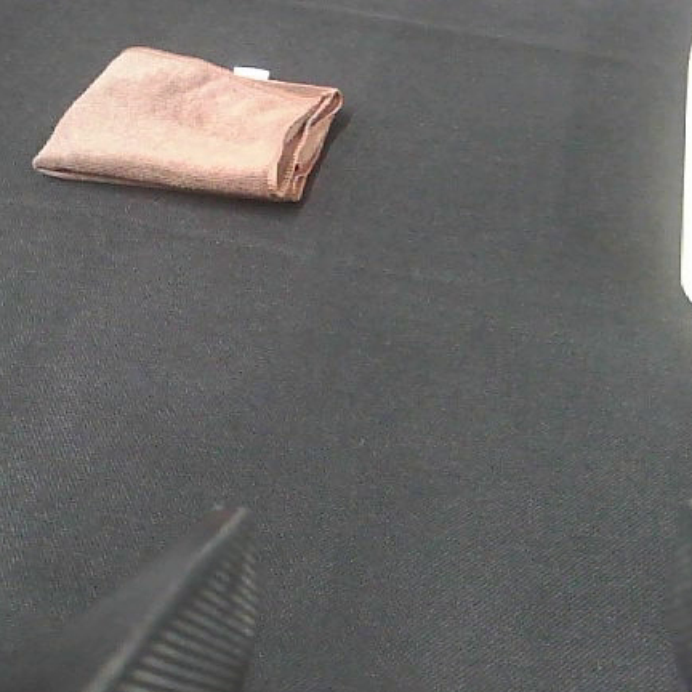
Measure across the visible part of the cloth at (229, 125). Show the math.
Physical size ≈ 17.7 cm
Edge pixels: (70, 109), (326, 135)
Apparent size = √((326 − 70)² + (135 − 109)²) = 257 px
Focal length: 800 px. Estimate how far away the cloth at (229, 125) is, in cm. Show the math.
Depth = focal length × physical size ÷ apparent size = 800 × 17.7 ÷ 257 = 55.1 cm
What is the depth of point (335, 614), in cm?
35.9
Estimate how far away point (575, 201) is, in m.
0.547
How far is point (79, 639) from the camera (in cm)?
8.1
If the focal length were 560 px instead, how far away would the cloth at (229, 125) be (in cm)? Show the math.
Depth = focal length × physical size ÷ apparent size = 560 × 17.7 ÷ 257 = 38.6 cm
